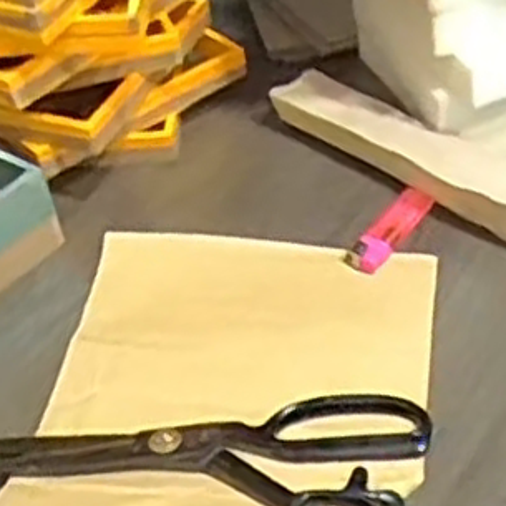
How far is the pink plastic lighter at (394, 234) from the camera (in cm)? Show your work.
Edge pixels: (425, 194), (355, 269)
Real span ≈ 6.5 cm
Span in pixels = √((425 - 355)² + (269 - 194)²) = 103 px
Focal length ≈ 1040 px
Distance = focal length · real span / span in pixels = 1040 · 6.5 / 103 = 65.6 cm
